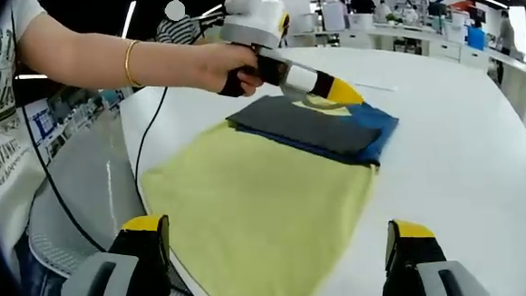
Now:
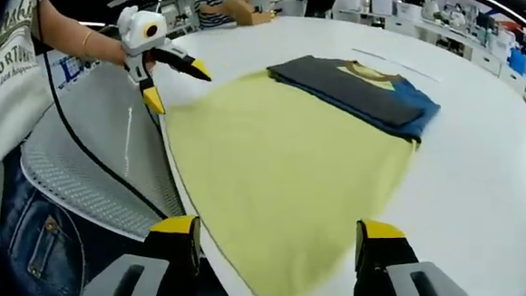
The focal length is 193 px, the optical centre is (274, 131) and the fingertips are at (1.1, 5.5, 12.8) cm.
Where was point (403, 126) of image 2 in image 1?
[360, 153]
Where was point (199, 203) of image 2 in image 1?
[186, 259]
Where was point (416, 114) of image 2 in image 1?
[374, 136]
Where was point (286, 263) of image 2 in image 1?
out of view
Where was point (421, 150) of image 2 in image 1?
[381, 172]
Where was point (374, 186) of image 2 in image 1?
[337, 220]
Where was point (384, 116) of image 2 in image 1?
[341, 147]
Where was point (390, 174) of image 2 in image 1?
[352, 205]
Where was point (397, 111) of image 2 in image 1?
[354, 138]
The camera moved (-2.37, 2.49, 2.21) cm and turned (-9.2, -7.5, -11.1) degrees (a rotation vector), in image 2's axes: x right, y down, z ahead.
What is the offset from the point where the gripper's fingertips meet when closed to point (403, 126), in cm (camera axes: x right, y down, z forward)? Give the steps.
Match in image 1: (360, 153)
Lens distortion: too large to triangulate
Estimated depth ≈ 22.7 cm
Right of the camera ≈ 18.0 cm
Down from the camera ≈ -0.7 cm
From the fingertips = (right, down, depth) - fingertips = (18.0, -0.7, 22.7) - (1.1, 5.5, 12.8) = (16.9, -6.2, 9.9) cm
Between the fingers? no
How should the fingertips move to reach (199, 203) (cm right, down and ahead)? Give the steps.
Match in image 1: (186, 259)
Lens distortion: too large to triangulate
Estimated depth ≈ 17.7 cm
Right of the camera ≈ -7.7 cm
Down from the camera ≈ 7.4 cm
From the fingertips = (right, down, depth) - fingertips = (-7.7, 7.4, 17.7) - (1.1, 5.5, 12.8) = (-8.8, 1.9, 4.9) cm
Between the fingers? no
